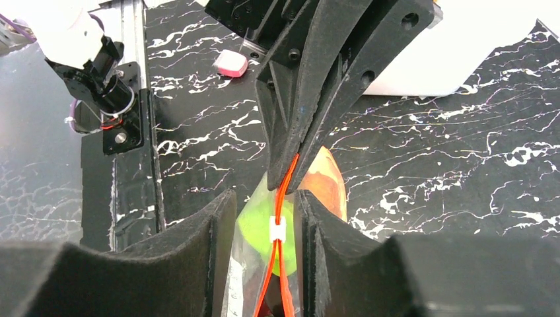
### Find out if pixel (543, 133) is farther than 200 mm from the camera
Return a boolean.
True

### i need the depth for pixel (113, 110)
488 mm.

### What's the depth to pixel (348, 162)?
430 mm.

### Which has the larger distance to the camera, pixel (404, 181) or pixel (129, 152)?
Pixel (129, 152).

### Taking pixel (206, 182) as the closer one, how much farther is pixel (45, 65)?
157 mm.

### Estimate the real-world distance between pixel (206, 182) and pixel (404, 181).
295 mm.

